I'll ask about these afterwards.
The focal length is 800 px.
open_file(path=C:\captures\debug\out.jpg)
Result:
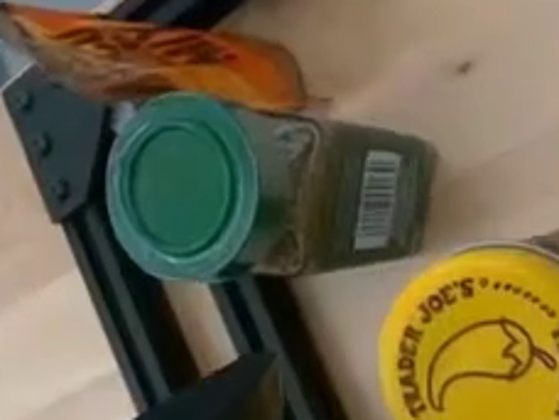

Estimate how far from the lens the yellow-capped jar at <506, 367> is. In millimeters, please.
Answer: approximately 148 millimeters
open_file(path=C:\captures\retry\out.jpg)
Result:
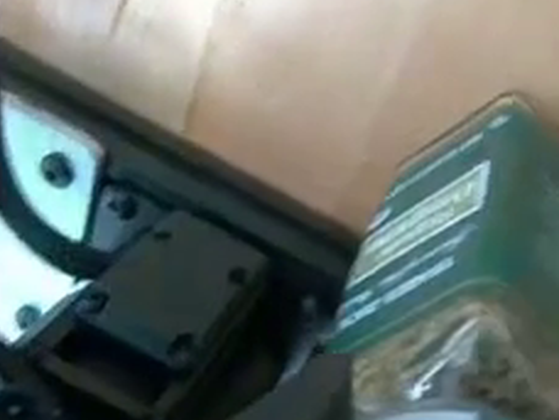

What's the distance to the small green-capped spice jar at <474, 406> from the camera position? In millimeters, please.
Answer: approximately 108 millimeters
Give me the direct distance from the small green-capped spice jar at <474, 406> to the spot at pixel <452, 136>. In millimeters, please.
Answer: approximately 96 millimeters
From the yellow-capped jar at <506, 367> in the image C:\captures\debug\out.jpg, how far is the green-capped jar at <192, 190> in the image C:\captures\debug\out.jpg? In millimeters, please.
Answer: approximately 82 millimeters
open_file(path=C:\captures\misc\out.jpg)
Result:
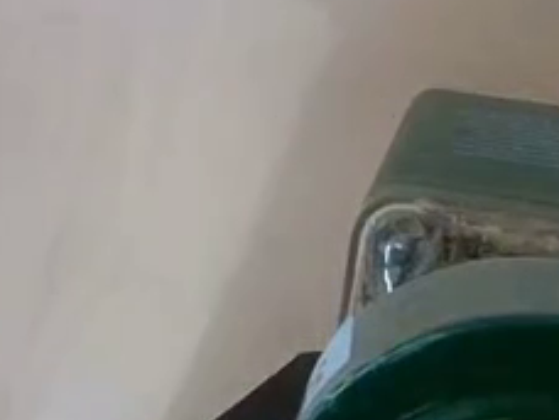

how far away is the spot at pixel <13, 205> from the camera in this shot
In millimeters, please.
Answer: approximately 231 millimeters
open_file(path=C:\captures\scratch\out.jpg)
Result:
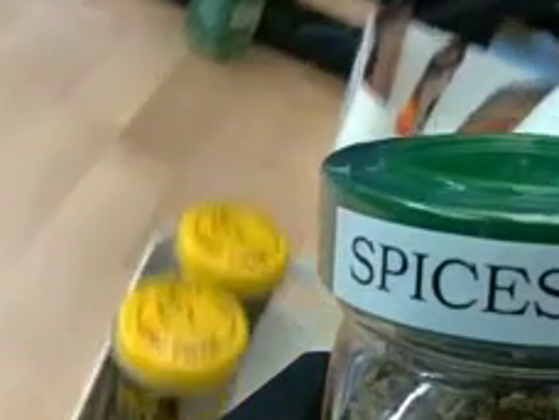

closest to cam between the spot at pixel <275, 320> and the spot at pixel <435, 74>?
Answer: the spot at pixel <275, 320>
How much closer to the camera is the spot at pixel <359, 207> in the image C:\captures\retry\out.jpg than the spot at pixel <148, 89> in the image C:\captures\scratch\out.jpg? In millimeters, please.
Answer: 390 millimeters
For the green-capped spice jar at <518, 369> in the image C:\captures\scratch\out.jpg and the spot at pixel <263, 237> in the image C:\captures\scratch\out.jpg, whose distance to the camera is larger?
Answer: the spot at pixel <263, 237> in the image C:\captures\scratch\out.jpg
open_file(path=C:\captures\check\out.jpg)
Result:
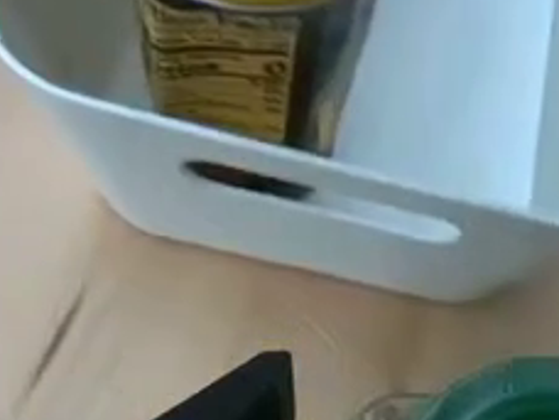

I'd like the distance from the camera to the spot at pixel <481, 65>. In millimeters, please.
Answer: approximately 251 millimeters
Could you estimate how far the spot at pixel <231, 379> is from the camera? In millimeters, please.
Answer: approximately 96 millimeters
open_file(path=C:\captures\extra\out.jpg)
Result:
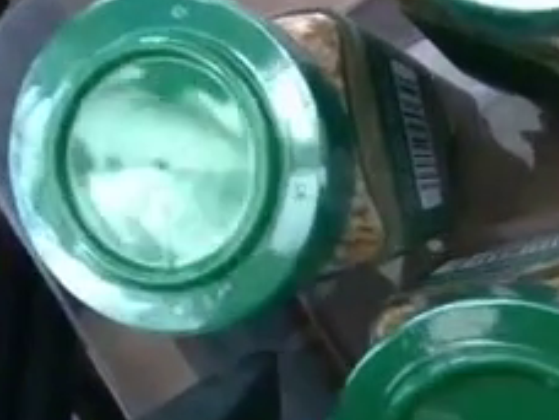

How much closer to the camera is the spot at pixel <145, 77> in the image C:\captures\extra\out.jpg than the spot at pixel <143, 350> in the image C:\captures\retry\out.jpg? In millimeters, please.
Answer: 60 millimeters
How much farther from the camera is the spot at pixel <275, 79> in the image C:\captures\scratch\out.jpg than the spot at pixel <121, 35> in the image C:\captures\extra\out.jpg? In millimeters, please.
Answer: 560 millimeters
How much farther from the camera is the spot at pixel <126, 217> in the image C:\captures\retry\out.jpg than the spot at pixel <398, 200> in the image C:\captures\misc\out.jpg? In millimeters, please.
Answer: 117 millimeters
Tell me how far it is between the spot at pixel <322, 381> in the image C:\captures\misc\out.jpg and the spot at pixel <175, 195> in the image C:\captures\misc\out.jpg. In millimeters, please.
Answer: approximately 154 millimeters
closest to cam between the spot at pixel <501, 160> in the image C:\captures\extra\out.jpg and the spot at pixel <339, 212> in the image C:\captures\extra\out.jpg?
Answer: the spot at pixel <339, 212> in the image C:\captures\extra\out.jpg
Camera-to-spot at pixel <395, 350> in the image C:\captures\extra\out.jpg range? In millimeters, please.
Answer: approximately 94 millimeters
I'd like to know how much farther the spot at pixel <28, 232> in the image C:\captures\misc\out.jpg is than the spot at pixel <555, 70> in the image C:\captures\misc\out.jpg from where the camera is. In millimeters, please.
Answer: approximately 37 millimeters
